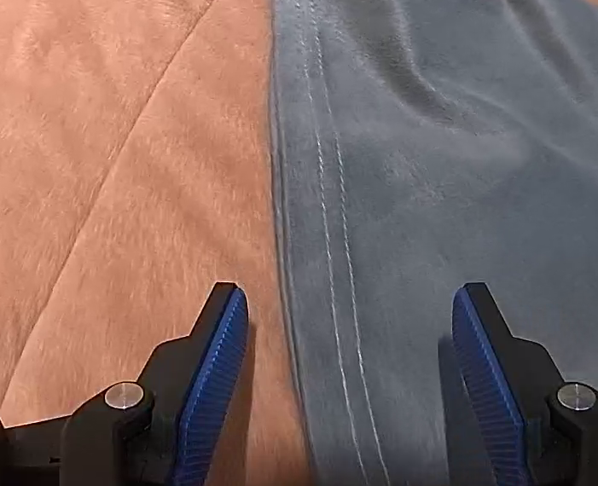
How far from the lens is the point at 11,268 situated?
13.1 cm

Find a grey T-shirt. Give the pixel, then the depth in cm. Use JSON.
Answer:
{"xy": [597, 182], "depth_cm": 16.7}

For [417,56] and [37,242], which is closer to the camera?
[37,242]

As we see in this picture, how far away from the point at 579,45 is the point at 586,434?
19.6 cm

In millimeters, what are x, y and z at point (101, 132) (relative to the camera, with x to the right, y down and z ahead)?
(-61, -32, 152)

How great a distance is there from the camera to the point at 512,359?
0.089 meters

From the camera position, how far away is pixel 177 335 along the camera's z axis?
0.432ft

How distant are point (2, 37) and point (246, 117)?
9.8 cm

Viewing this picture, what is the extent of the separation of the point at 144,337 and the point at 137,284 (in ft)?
0.048

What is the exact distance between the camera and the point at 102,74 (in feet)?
0.526

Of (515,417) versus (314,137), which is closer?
(515,417)

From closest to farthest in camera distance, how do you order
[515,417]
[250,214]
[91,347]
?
[515,417], [91,347], [250,214]

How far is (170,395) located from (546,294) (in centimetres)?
11.8

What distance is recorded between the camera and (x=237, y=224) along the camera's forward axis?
0.147 m

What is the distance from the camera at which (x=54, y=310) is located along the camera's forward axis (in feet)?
0.422

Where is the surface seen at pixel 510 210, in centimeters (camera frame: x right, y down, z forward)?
(6.7, -0.9, 15.7)

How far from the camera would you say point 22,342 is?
12.4 cm

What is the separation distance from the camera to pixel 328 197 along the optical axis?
15.1 centimetres
